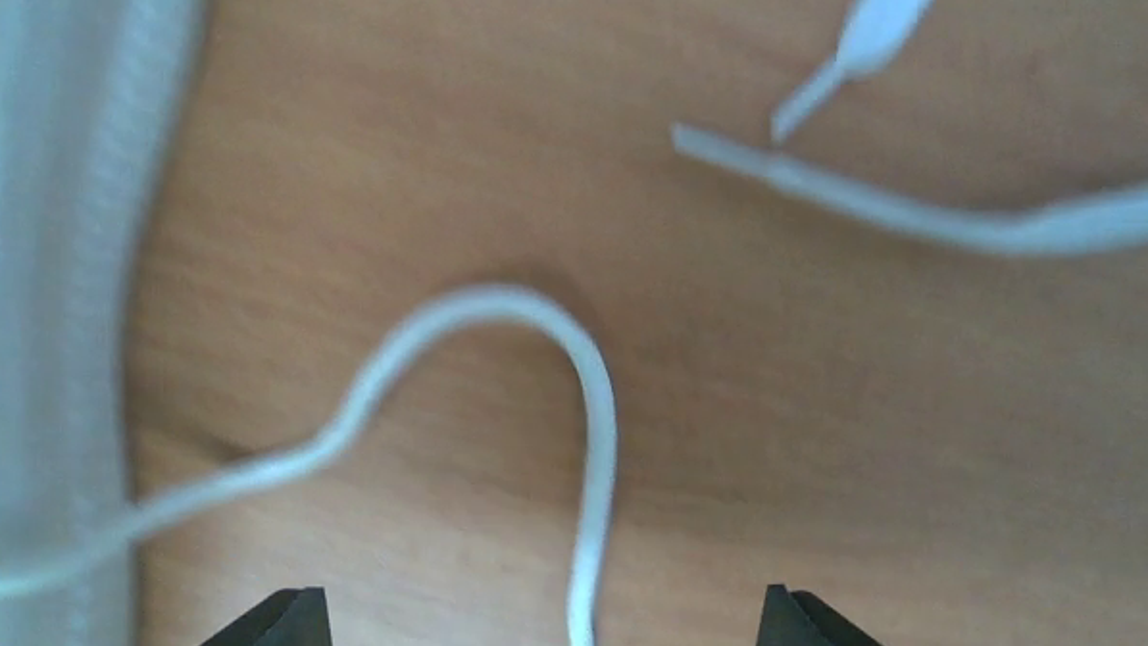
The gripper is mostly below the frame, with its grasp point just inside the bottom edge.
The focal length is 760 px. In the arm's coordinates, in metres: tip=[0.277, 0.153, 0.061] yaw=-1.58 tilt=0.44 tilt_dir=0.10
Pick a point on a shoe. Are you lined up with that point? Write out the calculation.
Shoe: at (60, 6)
Spot straight below the gripper: (557, 526)
Offset right in the picture: about -0.085 m
Offset up in the picture: about 0.093 m
Picture right, in the arm's axes = (cos(yaw), sin(yaw)) = (cos(-1.58), sin(-1.58)) = (-0.009, -1.000)
Picture up, in the arm's axes = (-sin(yaw), cos(yaw)) = (1.000, -0.009)
Move = offset right * picture right + offset up * picture up = -0.085 * (-0.009, -1.000) + 0.093 * (1.000, -0.009) = (0.094, 0.084) m
Goal = tip + move = (0.277, 0.153) + (0.094, 0.084) = (0.371, 0.237) m
Length of the move = sqrt(0.094^2 + 0.084^2) = 0.126 m
Lined up (within 0.02 m)? 0.126 >= 0.02, so no
